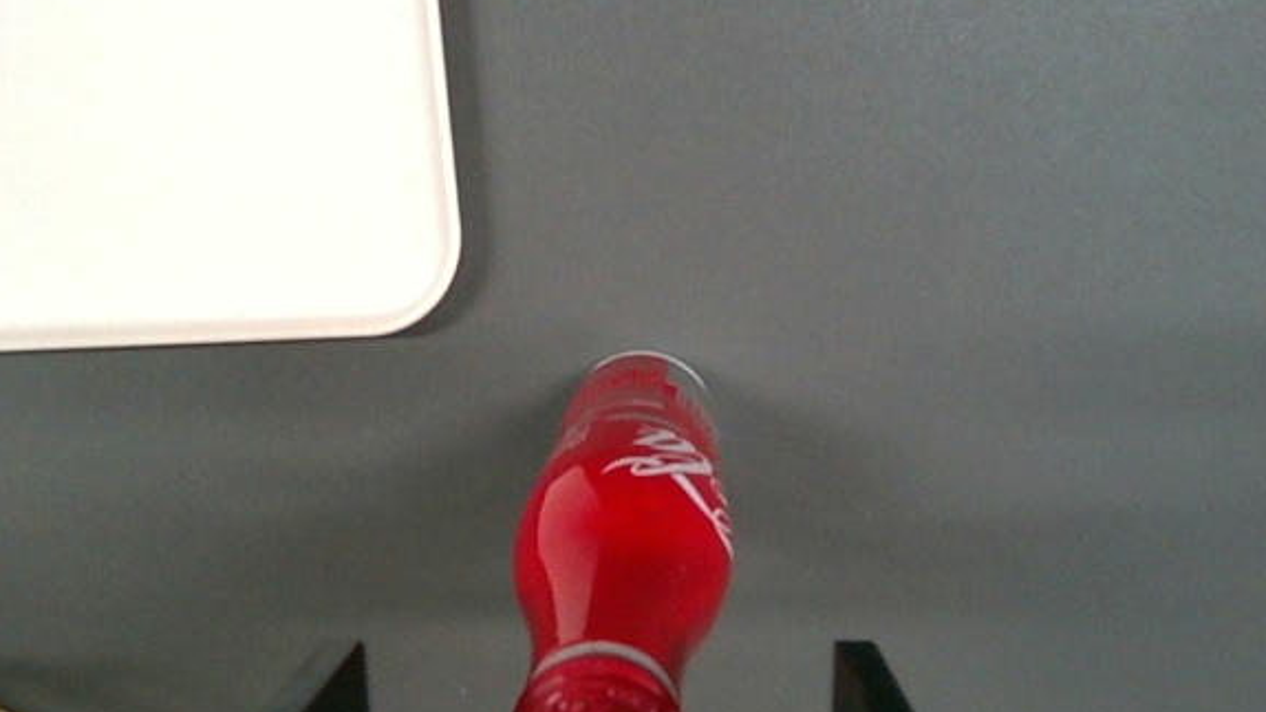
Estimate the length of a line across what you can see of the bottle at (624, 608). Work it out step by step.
Real span: about 3.9 cm
Opposite edges: (517, 582), (708, 629)
Span in the image = sqrt((708 - 517)^2 + (629 - 582)^2) = 197 px
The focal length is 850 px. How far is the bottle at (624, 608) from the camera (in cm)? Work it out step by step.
Distance from the camera = focal length * real span / span in the image = 850 * 3.9 / 197 = 16.8 cm
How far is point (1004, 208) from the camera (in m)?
0.285
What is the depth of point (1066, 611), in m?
0.319
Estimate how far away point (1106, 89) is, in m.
0.275
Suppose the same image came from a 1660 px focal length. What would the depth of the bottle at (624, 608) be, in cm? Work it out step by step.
Distance from the camera = focal length * real span / span in the image = 1660 * 3.9 / 197 = 32.9 cm
